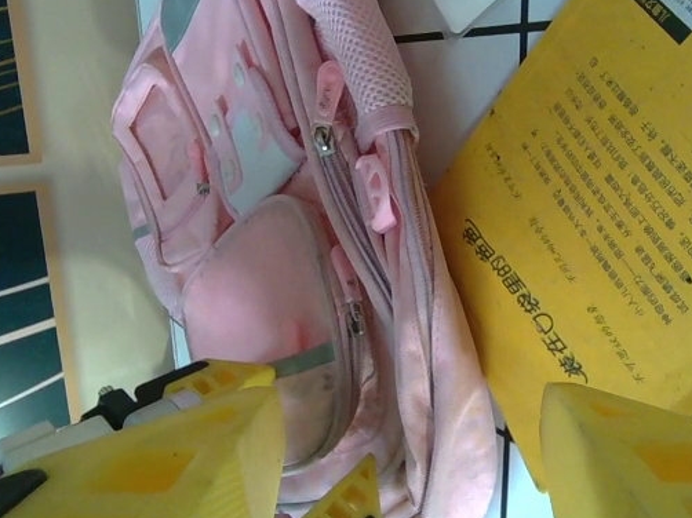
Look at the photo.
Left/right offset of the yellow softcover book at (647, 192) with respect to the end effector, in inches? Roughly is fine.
right: 3
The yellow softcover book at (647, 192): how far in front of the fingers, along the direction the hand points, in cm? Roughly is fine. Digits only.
10
